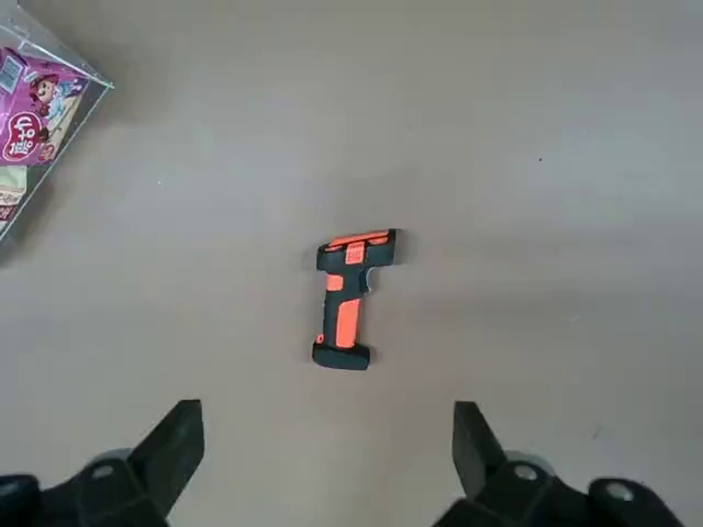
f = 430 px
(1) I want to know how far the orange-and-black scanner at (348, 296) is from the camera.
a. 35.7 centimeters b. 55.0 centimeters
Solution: b. 55.0 centimeters
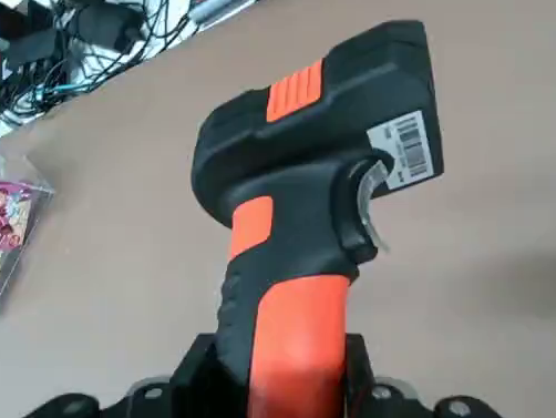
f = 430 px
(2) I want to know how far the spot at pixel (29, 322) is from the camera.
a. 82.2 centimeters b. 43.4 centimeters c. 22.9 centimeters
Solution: a. 82.2 centimeters
